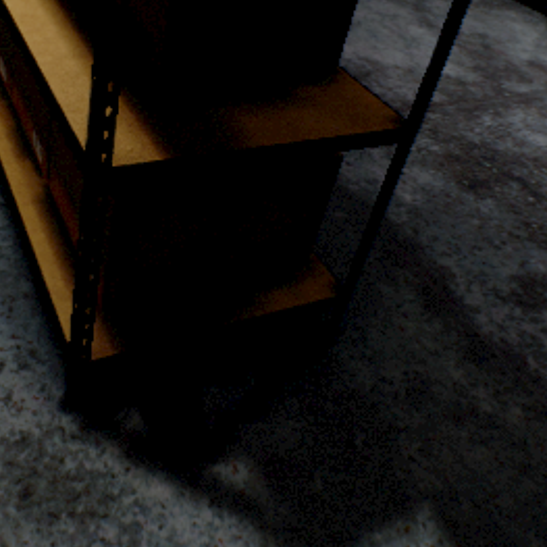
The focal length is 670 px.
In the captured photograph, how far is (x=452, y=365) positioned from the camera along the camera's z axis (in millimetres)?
1571

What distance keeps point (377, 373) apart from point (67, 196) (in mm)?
751

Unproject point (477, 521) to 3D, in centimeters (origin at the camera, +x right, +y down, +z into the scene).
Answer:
(34, 41, 132)

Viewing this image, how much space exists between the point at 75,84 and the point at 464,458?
1005 millimetres

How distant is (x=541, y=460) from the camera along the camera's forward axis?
1447 mm

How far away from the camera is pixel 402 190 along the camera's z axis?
2.04 metres

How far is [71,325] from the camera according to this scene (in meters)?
1.13

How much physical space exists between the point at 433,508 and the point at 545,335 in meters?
0.60

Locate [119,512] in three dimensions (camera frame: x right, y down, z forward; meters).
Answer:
(-0.26, 0.37, 1.15)

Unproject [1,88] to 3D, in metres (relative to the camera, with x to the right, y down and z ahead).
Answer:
(-0.77, -0.53, 1.75)

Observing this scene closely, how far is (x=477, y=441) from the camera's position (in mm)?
1439

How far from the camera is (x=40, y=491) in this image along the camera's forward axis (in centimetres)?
114

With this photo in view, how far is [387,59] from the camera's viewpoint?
2.76 metres

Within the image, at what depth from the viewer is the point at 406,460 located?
1.37m

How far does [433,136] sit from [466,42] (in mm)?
1041

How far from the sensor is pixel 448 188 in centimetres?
210
